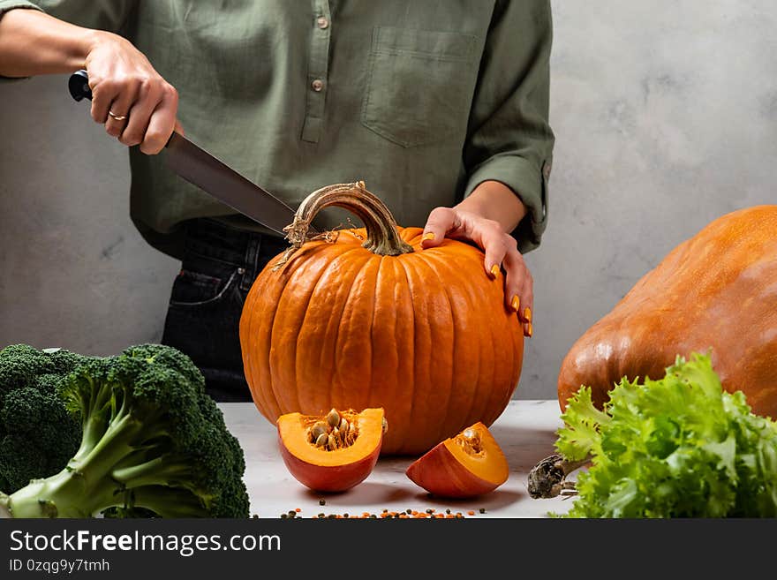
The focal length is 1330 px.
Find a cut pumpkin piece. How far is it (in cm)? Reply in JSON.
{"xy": [331, 447], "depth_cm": 100.6}
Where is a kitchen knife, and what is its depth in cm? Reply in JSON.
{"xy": [211, 173], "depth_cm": 118.0}
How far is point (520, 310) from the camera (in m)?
1.187
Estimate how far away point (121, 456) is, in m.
0.846
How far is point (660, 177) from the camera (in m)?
1.812
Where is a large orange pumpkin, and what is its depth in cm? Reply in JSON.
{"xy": [380, 327], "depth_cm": 110.3}
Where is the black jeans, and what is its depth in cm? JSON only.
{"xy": [216, 300], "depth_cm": 142.0}
